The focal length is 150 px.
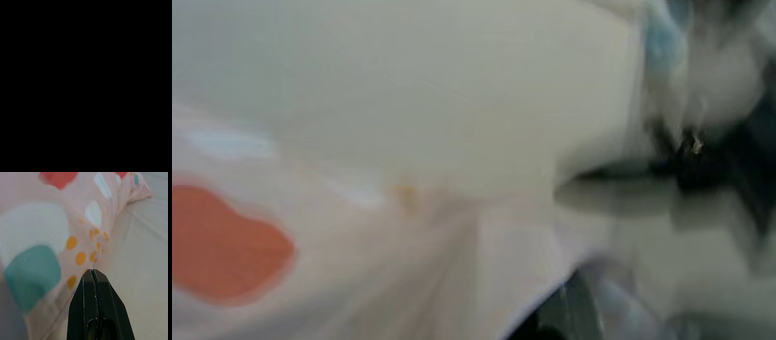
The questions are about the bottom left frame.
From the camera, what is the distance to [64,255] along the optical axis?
0.431 feet

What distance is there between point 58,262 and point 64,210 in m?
0.053

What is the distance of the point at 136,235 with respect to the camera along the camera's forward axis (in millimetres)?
312

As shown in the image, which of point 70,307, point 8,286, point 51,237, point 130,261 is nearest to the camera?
point 70,307

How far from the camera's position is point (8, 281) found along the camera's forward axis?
0.094 m

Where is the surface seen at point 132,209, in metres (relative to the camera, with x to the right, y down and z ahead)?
(0.128, -0.125, 0.392)

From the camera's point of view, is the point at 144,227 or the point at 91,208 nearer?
the point at 91,208

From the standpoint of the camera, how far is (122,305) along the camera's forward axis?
74mm

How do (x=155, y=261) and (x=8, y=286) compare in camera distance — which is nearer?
(x=8, y=286)

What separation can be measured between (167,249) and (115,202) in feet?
0.455

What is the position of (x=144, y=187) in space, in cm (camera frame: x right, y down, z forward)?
(16.3, -18.4, 39.4)

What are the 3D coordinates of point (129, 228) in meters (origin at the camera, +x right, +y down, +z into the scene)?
(0.101, -0.060, 0.325)

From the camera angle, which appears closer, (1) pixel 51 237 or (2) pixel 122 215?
(1) pixel 51 237

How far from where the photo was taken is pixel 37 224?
11.5 cm

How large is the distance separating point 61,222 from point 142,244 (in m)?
0.211

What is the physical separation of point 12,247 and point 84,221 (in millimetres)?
93

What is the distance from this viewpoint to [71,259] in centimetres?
14.0

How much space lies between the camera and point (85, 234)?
16.4cm

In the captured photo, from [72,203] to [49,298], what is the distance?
107mm

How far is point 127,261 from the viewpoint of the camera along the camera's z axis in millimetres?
252

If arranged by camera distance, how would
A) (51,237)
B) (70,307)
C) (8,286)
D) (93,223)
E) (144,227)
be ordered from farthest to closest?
(144,227) → (93,223) → (51,237) → (8,286) → (70,307)

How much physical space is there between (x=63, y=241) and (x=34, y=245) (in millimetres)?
30

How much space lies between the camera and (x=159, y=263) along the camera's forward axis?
261 millimetres
